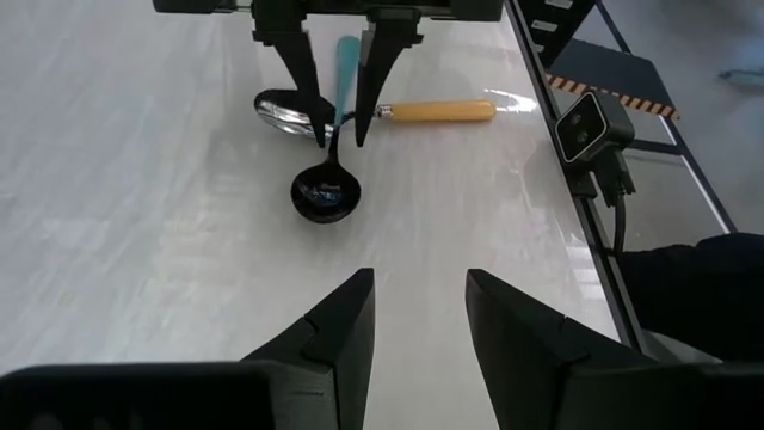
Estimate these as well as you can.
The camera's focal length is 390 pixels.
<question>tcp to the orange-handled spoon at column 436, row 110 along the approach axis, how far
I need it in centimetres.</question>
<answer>21.4</answer>
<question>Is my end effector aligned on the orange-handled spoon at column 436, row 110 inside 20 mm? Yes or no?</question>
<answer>no</answer>
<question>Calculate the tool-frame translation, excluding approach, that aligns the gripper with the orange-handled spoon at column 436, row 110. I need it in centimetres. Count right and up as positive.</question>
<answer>(2.8, 3.2)</answer>
